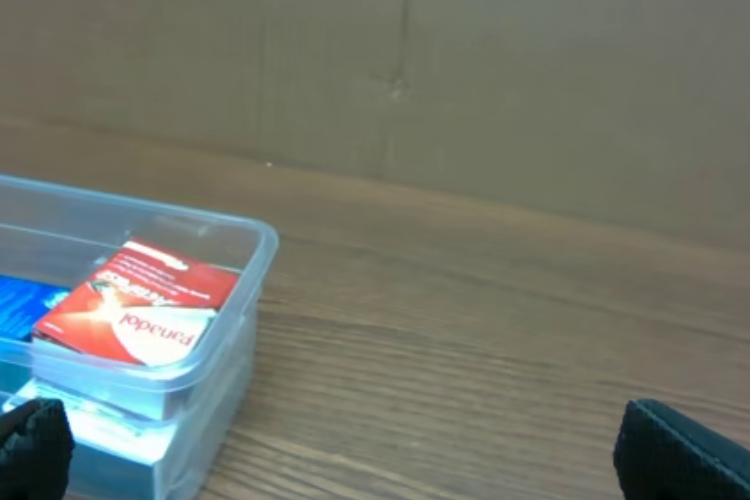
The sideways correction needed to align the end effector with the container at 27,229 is 7.8 inches left.
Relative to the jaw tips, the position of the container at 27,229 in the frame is higher.
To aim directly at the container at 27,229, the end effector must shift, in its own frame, down.
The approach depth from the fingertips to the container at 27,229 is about 10.1 inches.
